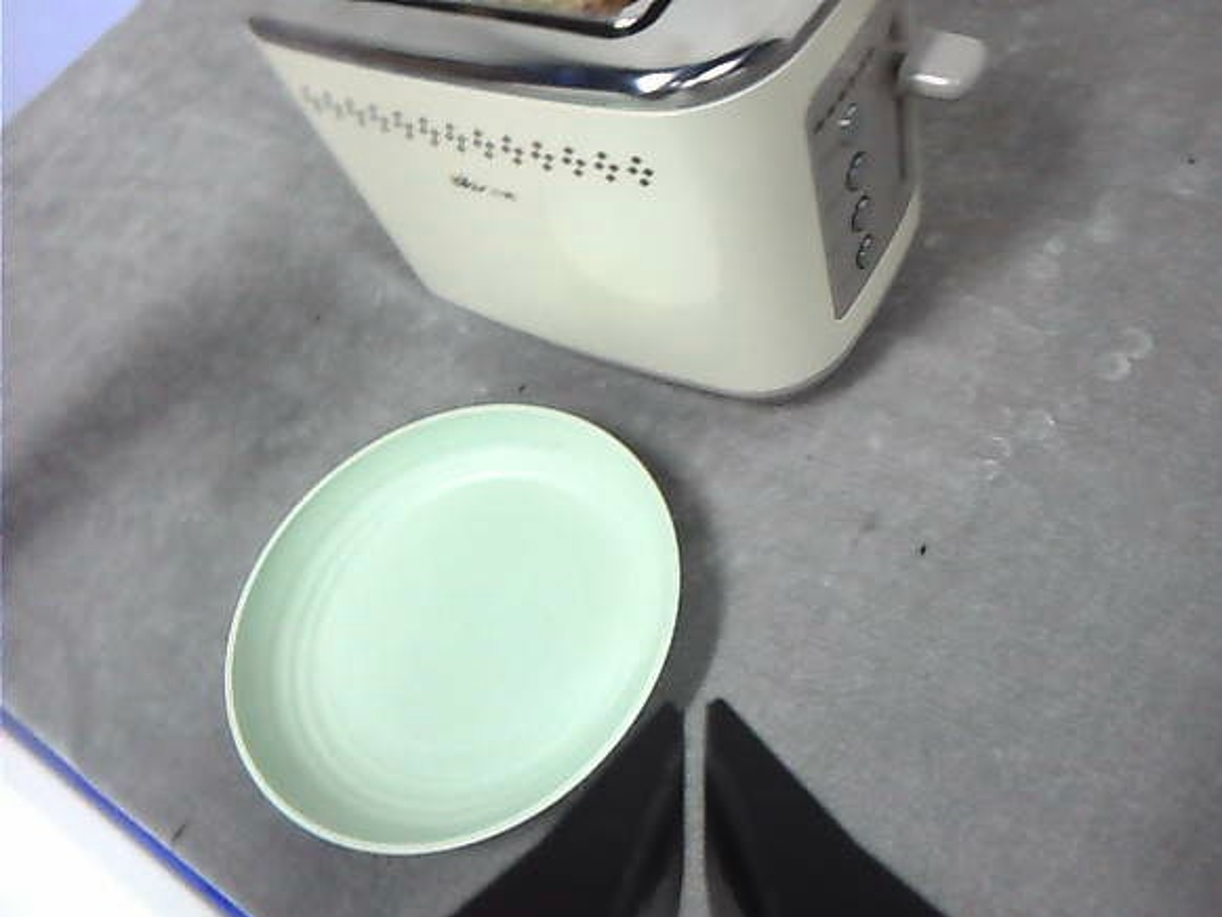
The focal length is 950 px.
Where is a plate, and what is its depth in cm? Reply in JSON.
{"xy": [451, 636], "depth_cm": 41.2}
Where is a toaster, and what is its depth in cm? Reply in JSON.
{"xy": [665, 188], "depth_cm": 32.3}
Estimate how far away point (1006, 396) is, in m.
0.41
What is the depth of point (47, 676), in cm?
45.7
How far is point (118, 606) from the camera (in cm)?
46.8
